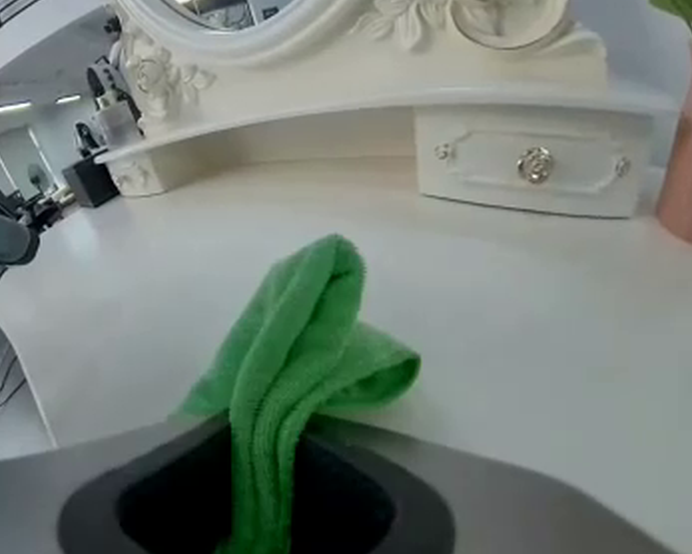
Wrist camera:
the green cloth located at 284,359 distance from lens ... 9.4 centimeters
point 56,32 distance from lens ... 175.2 centimeters
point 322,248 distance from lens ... 10.3 centimeters
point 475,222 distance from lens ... 22.1 centimeters
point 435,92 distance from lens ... 19.0 centimeters
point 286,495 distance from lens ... 8.5 centimeters
